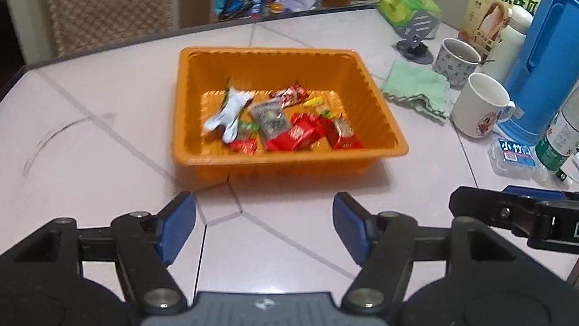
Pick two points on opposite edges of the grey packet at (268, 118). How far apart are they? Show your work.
Physical size: about 4.2 cm
Edge pixels: (256, 124), (283, 112)
Size in the image = sqrt((283 - 256)^2 + (124 - 112)^2) = 30 px
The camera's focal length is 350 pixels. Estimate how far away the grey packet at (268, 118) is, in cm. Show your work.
Distance = focal length * physical size / size in the image = 350 * 4.2 / 30 = 49.0 cm
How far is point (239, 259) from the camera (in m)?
0.349
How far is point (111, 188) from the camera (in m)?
0.390
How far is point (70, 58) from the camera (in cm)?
56.4
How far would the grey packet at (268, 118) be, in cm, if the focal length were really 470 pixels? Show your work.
Distance = focal length * physical size / size in the image = 470 * 4.2 / 30 = 65.8 cm
